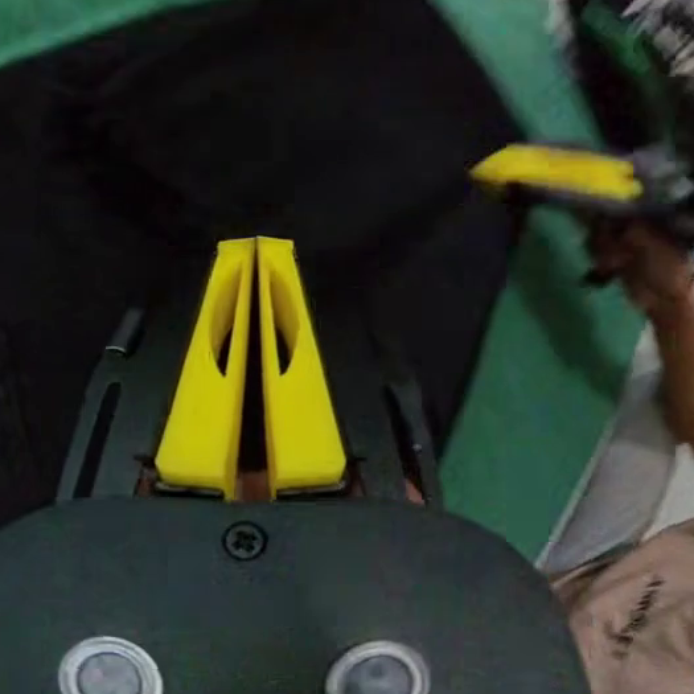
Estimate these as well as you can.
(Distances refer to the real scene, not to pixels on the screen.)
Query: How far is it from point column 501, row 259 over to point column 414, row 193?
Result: 0.106 metres
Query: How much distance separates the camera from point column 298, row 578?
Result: 0.051 metres
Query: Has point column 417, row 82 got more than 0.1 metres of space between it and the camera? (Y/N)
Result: Y
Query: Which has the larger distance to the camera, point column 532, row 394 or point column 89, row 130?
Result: point column 532, row 394
